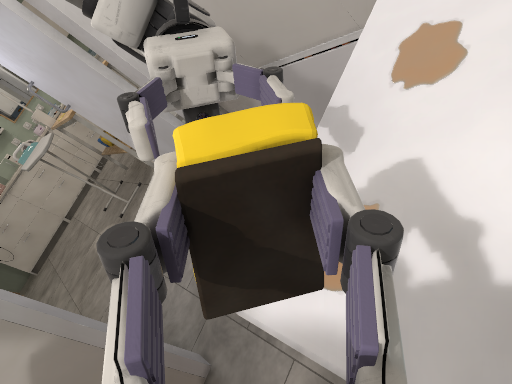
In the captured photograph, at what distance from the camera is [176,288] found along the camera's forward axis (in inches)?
83.79

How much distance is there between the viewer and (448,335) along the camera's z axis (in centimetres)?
21.3

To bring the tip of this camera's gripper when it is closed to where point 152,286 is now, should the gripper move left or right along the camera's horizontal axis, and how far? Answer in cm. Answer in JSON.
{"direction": "left", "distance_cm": 2.6}

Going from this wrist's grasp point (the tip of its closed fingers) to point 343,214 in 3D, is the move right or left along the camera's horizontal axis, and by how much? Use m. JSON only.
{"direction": "right", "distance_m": 0.029}

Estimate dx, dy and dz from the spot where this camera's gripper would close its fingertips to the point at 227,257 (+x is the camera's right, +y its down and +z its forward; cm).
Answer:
(-0.9, 2.4, 0.7)

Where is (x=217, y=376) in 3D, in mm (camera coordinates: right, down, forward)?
(-161, 769, 1539)

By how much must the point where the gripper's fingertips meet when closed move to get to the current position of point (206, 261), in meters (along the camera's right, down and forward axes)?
(-0.017, 0.026, 0.005)

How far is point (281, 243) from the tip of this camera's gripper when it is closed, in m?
0.025

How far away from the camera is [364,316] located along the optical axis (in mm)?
79

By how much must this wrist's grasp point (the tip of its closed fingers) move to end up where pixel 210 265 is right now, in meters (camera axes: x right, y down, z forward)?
(-0.016, 0.028, 0.008)

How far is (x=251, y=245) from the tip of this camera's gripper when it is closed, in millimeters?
20

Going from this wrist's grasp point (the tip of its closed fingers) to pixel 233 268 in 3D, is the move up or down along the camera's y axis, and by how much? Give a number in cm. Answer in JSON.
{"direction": "down", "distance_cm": 3.0}

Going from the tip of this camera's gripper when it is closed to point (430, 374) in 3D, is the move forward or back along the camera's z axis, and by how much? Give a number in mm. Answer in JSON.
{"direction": "forward", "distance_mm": 73}

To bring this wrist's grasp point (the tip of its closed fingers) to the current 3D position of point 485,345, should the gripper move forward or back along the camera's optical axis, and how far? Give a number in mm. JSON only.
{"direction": "forward", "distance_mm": 62}

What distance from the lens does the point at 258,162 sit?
116 millimetres

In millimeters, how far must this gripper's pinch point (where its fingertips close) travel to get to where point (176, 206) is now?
31

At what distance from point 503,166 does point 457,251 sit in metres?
0.064

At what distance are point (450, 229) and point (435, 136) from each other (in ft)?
0.275

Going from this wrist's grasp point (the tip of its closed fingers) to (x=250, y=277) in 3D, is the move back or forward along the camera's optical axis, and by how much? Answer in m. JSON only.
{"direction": "forward", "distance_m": 0.021}

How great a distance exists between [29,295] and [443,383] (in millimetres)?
5330
